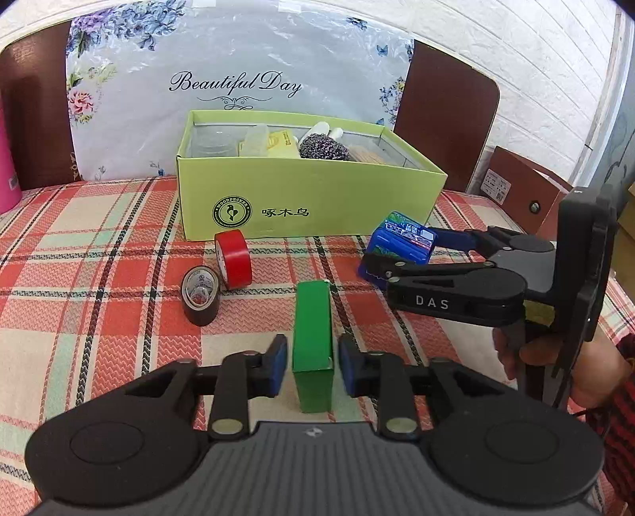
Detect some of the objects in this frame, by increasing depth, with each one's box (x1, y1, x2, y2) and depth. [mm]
- black tape roll: [181, 266, 220, 327]; 206 mm
- red tape roll: [215, 229, 252, 290]; 211 mm
- green box: [177, 110, 447, 241]; 254 mm
- floral plastic sheet: [66, 0, 414, 180]; 259 mm
- black mesh ball: [299, 134, 350, 160]; 287 mm
- yellow package: [238, 129, 300, 158]; 313 mm
- brown cardboard box: [481, 146, 572, 240]; 419 mm

